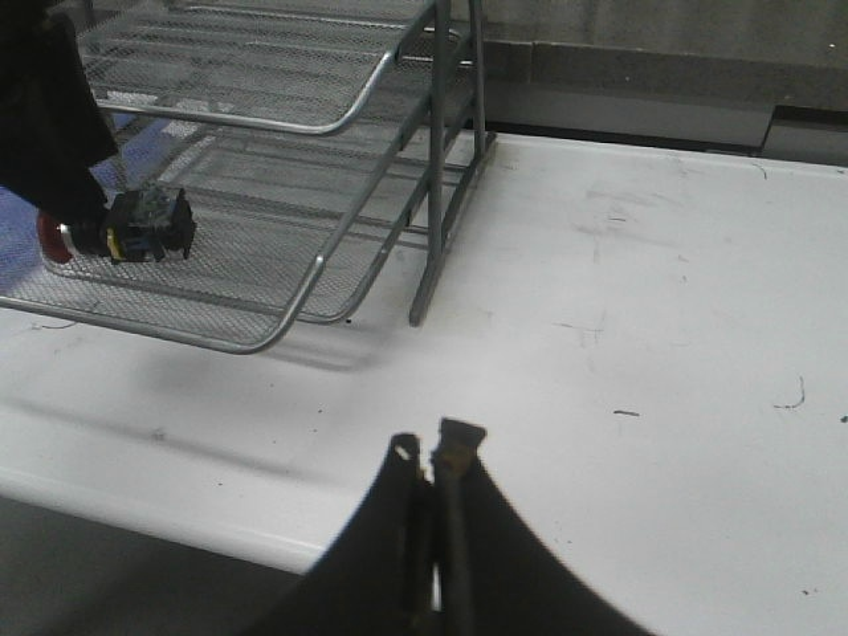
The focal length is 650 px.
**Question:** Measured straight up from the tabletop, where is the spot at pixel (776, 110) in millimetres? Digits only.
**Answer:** 49

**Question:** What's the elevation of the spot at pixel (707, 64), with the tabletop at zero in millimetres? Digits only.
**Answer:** 89

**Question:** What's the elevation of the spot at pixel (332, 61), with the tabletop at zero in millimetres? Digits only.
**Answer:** 157

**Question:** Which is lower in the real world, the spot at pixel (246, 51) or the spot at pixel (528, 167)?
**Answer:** spot at pixel (528, 167)

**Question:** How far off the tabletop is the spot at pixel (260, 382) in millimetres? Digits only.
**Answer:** 0

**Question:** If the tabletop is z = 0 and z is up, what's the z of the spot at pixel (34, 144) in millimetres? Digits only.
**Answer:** 184

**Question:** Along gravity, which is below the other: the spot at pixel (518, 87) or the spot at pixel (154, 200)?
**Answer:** spot at pixel (518, 87)

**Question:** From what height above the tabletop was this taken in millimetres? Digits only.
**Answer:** 326

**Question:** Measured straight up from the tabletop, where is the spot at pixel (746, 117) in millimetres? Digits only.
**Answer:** 40

